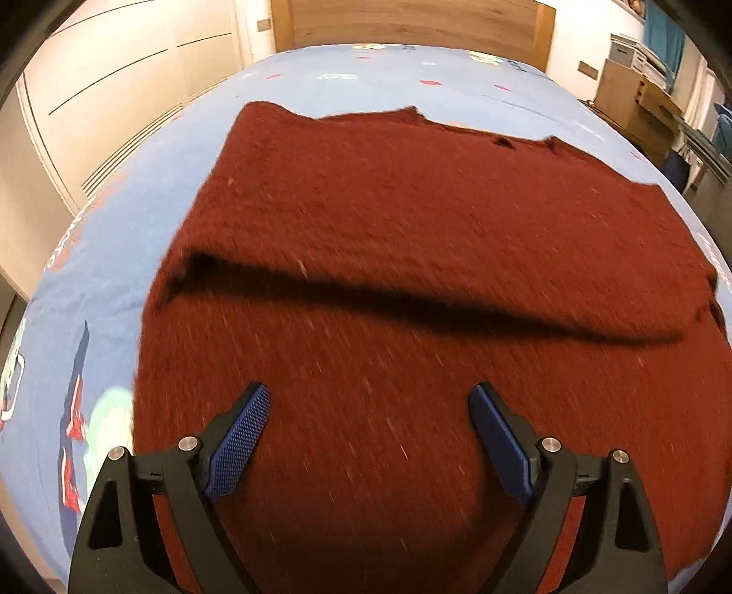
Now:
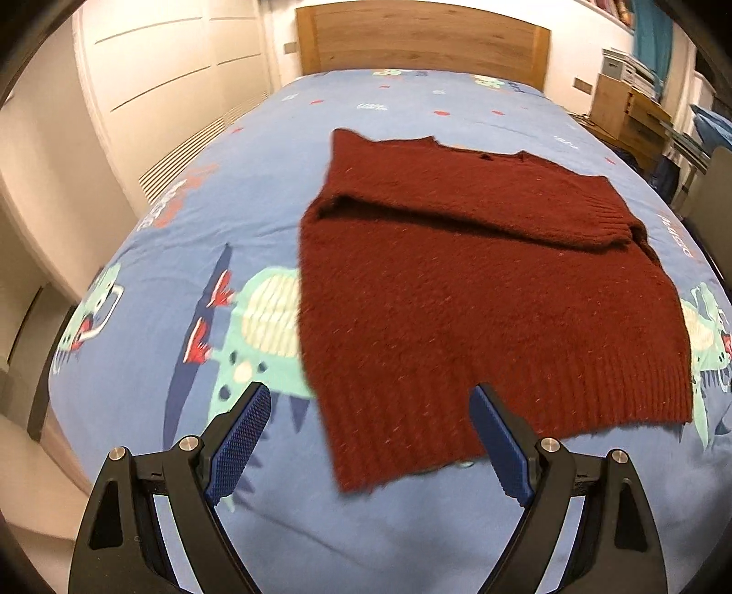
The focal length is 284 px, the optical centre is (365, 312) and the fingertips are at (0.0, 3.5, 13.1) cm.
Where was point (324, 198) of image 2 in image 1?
[173, 254]
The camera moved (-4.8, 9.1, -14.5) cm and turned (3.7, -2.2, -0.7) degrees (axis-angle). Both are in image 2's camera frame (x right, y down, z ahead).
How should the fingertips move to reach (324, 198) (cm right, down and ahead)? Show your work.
Same point in image 1: (173, 254)
Lens distortion: too large to triangulate
Estimated depth ≈ 26.2 cm
Right of the camera ≈ -4.1 cm
Down from the camera ≈ -11.3 cm
From the fingertips = (right, down, depth) − fingertips = (-4.1, -11.3, 26.2) − (0.0, 3.5, 13.1) = (-4.1, -14.8, 13.1) cm
Between the fingers? no
